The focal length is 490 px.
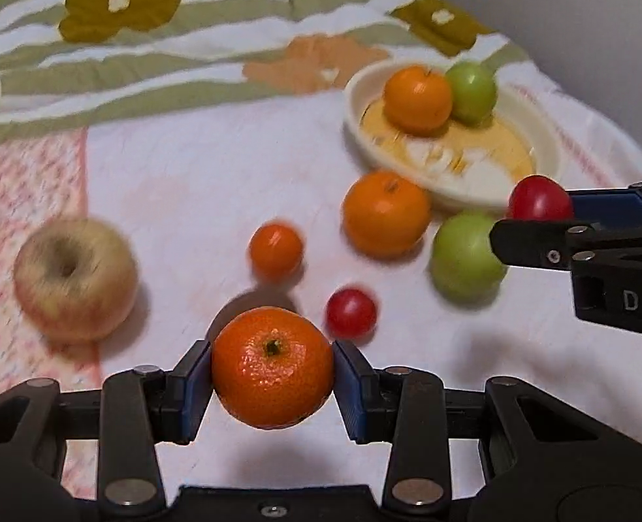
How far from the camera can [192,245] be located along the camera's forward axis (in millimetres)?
320

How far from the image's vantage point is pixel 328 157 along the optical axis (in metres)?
0.389

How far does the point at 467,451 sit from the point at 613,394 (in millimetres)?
127

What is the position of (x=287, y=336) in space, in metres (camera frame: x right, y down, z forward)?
(-0.009, 0.021, 0.137)

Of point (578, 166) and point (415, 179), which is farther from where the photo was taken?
point (578, 166)

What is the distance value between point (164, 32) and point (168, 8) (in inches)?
2.59

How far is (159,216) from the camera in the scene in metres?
0.332

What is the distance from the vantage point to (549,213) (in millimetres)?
187

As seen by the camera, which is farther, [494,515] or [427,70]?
[427,70]

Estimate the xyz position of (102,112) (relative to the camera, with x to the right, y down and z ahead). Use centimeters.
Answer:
(-33.7, -23.1, 68.2)

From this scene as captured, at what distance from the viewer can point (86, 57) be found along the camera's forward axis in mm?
746

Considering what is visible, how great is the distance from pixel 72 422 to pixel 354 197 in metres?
0.249

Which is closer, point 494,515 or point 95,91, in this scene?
point 494,515

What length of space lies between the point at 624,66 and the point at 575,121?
62.1cm

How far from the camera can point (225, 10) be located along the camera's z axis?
2.703ft

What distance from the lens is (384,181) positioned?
1.035 feet

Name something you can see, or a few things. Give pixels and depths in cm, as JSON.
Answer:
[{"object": "mandarin", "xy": [272, 366], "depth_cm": 13.1}, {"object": "cloth", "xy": [218, 180], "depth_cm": 36.0}]

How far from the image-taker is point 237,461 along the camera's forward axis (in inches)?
9.34
